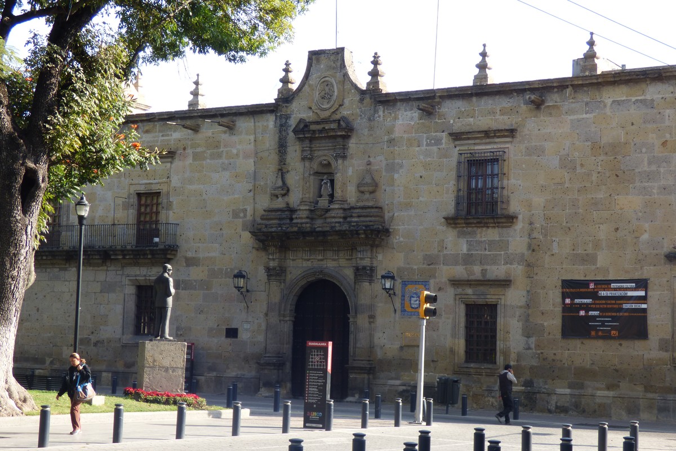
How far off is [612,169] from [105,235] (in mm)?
15645

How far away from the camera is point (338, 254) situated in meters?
26.5

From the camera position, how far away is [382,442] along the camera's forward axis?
1534cm

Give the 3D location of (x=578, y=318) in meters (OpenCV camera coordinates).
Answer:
(5.99, 2.31, 23.39)

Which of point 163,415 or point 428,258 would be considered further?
point 428,258

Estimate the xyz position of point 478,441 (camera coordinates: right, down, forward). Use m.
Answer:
(1.80, 2.76, 11.99)

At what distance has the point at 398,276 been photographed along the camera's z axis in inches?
1011

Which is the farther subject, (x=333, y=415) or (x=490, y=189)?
(x=490, y=189)

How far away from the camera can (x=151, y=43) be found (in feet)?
63.7

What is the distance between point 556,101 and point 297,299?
9.15m

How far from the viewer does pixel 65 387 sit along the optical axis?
15617 mm

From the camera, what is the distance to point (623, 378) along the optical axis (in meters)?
22.7

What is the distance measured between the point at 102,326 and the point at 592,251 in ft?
49.9

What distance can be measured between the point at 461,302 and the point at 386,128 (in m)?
5.32

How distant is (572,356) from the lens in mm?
23359

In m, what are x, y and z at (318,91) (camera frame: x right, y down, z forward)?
(-0.58, -3.87, 27.11)

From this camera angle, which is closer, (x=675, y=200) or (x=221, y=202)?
(x=675, y=200)

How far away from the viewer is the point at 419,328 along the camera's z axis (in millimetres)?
25234

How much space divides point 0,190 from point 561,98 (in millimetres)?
14183

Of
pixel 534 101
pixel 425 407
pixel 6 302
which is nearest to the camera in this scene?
pixel 6 302

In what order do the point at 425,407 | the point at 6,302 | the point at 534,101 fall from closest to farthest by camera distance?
the point at 6,302 → the point at 425,407 → the point at 534,101

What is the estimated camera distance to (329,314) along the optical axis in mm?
26891

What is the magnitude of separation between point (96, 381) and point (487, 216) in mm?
12397
